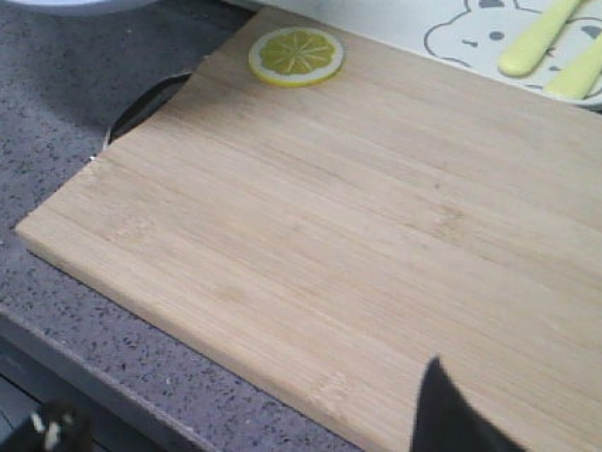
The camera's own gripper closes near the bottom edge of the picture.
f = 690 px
**Question:** How far does the TCP still need to travel forward to reach the level of the yellow lemon located at (296, 55)?
[a] 0.353 m
[b] 0.186 m
**Answer:** a

**Question:** Looking at this frame, how far are the fingertips from the cutting board located at (376, 221)?
[a] 0.249 m
[b] 0.136 m
[c] 0.458 m
[d] 0.840 m
**Answer:** a

**Question:** Work out how much the end effector should move sideways and vertically to point at the yellow lemon located at (296, 55).
[a] left by 0.034 m, then up by 0.035 m
[b] left by 0.034 m, then down by 0.035 m
[c] right by 0.034 m, then up by 0.035 m
[d] right by 0.034 m, then down by 0.035 m
**Answer:** c

